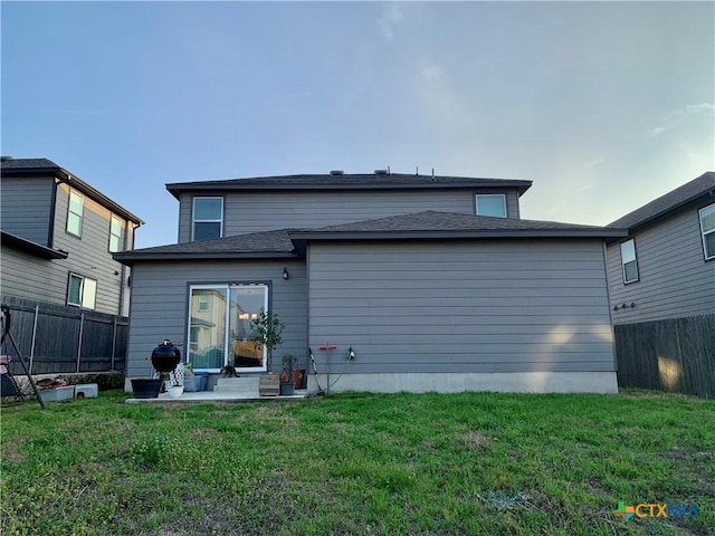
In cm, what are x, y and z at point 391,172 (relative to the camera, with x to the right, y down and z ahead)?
(112, -315, 1481)

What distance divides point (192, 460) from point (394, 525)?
1940mm

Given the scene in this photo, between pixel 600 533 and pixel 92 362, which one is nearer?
pixel 600 533

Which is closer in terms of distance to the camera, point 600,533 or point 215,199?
point 600,533

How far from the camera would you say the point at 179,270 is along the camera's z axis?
972 cm

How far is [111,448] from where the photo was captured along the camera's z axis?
4.26 m

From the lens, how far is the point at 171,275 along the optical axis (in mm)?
9688

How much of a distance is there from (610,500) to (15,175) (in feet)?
51.8

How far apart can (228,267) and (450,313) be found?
4.85 meters

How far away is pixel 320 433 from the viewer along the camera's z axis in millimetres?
4875

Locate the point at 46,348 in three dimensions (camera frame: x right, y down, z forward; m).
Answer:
(-7.04, 1.83, 10.17)

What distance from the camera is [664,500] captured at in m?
3.21

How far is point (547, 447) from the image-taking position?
4.30 m

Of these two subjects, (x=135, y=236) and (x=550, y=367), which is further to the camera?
(x=135, y=236)

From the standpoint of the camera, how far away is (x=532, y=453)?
13.4 feet

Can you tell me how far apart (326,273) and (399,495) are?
5484 millimetres

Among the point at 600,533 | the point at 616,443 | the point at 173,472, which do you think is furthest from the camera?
the point at 616,443

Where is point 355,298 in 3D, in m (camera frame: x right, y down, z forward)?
(-0.03, 0.57, 8.38)

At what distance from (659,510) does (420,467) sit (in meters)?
1.69

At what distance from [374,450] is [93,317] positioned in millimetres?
10824

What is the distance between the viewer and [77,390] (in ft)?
28.8

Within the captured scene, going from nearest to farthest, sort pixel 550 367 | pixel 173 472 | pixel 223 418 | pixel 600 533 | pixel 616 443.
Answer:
pixel 600 533, pixel 173 472, pixel 616 443, pixel 223 418, pixel 550 367

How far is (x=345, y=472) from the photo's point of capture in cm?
368
